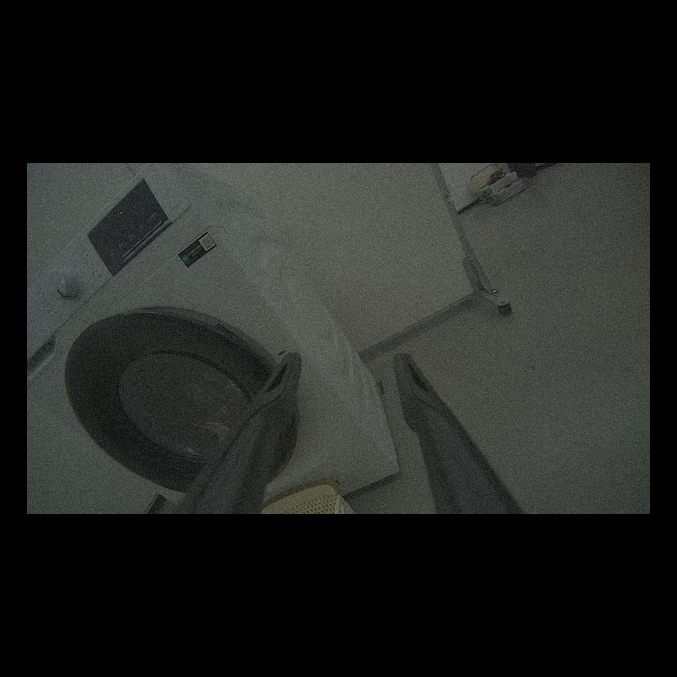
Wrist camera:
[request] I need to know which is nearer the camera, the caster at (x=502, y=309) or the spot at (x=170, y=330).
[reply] The spot at (x=170, y=330).
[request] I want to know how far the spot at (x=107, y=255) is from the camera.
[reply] 14.4 in.
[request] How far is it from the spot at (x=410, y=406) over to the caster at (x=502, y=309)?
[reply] 35.7 in.
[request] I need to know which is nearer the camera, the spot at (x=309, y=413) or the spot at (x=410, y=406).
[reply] The spot at (x=410, y=406).
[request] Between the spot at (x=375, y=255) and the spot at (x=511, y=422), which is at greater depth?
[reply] The spot at (x=375, y=255).
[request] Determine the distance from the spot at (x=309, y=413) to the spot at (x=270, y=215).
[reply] 28.3 in.
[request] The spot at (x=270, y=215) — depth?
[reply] 33.7 in.
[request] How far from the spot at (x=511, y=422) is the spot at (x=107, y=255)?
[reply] 32.3 in.
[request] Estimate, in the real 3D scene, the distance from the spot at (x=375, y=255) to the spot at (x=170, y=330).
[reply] 28.7 in.
